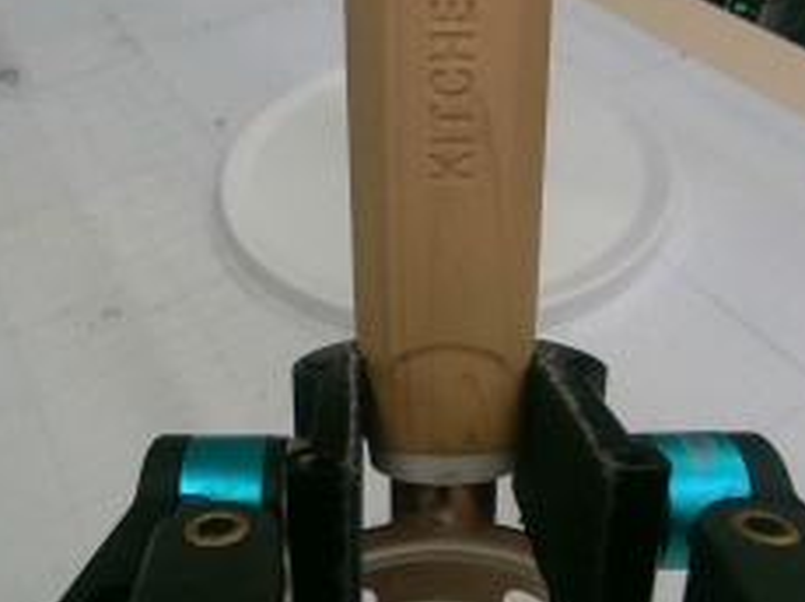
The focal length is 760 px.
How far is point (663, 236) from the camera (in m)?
0.318
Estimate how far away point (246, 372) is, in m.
0.295
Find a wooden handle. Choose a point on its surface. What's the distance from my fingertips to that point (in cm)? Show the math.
Where the fingertips would meet: pixel (423, 421), depth ~ 11.2 cm
Wooden handle: pixel (449, 15), depth ~ 8.8 cm
Ahead = object depth - fingertip depth = 8.8 - 11.2 = -2.4 cm
Right of the fingertips ~ 0.1 cm
Down from the fingertips ~ -4.8 cm
Distance = sqrt(ahead**2 + right**2 + down**2) = sqrt((-2.4)**2 + 0.1**2 + (-4.8)**2) = 5.4 cm
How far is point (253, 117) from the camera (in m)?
0.414
